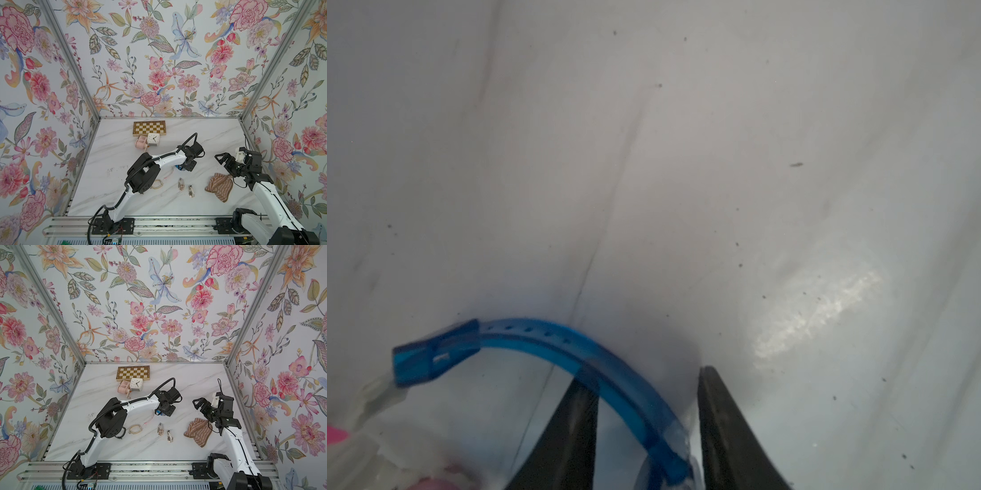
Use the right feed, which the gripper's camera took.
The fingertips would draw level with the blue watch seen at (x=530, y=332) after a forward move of 0.6 centimeters.
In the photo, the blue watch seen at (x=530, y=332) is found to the left of the gripper.
